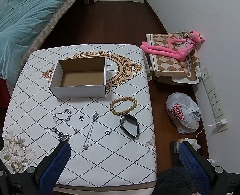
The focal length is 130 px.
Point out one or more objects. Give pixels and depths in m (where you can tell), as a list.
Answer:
- stuffed pink toy (181, 54): 0.732 m
- plastic bag (184, 112): 0.695 m
- wooden bead bracelet (123, 105)
- black wristband (130, 125): 0.384 m

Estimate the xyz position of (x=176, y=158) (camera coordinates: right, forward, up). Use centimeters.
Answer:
(36.2, 70.1, -38.5)

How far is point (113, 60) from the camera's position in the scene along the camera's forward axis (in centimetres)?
51.1

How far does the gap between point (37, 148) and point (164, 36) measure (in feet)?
3.688

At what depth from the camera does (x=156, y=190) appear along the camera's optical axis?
0.926 feet

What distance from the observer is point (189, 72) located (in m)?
0.811

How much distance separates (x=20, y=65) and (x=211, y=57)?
1101 millimetres

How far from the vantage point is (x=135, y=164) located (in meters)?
0.327

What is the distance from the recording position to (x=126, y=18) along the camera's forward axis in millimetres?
1546

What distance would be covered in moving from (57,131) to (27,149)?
13.5 cm

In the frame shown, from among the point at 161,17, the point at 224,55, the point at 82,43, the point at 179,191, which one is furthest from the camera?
the point at 161,17

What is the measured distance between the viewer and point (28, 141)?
33.4cm

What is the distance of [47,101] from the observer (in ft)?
1.343

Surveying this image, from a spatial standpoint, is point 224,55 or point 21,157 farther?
point 224,55

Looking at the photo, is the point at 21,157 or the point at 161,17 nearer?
the point at 21,157

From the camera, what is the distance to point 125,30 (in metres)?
1.384

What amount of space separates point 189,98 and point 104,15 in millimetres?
1579

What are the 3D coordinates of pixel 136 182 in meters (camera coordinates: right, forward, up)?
(0.045, 0.301, -0.234)
